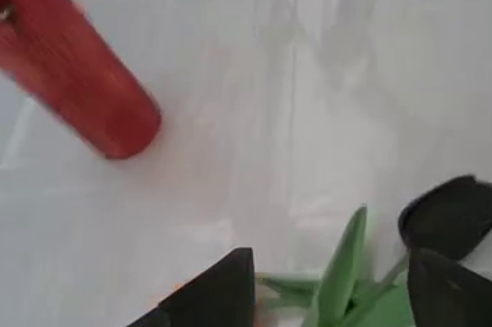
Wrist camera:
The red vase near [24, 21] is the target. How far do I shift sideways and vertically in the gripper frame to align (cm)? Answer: 13.5 cm left, 5.8 cm up.
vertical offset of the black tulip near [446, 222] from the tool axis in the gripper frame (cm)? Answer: 2.4 cm down.
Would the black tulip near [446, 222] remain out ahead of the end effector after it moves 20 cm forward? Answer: No.
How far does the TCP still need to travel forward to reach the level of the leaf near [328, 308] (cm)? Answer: 8.2 cm.
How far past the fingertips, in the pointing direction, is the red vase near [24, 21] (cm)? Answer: 12.9 cm.
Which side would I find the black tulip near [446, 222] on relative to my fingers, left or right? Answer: Right.
